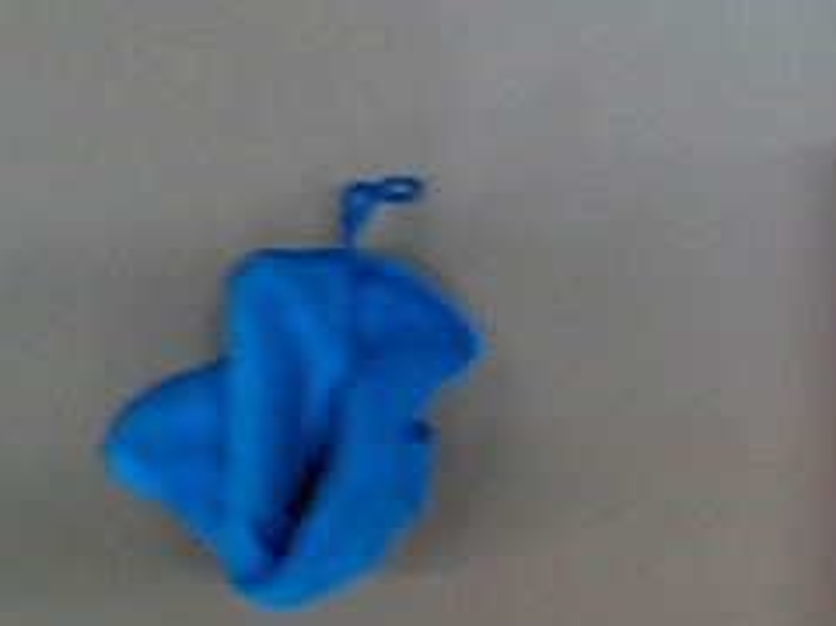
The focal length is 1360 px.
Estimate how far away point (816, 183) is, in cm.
56.0
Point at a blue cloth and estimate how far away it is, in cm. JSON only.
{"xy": [285, 452], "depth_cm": 51.9}
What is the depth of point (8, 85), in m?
0.54
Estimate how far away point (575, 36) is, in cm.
54.5
